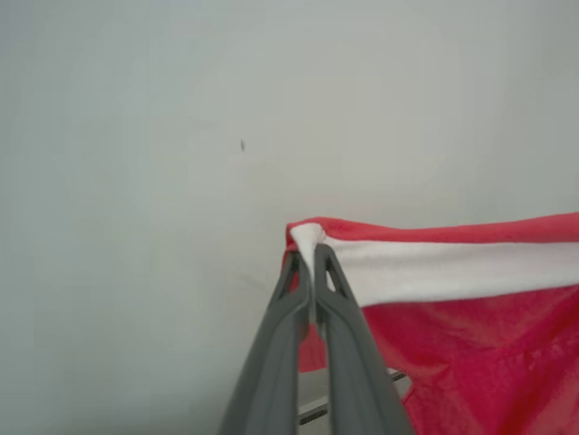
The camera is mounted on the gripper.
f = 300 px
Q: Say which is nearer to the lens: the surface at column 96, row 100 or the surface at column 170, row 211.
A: The surface at column 96, row 100, by the look of it.
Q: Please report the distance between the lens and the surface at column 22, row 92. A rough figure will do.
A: Looks like 20 cm.
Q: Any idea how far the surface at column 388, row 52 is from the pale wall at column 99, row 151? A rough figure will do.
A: Roughly 32 cm.
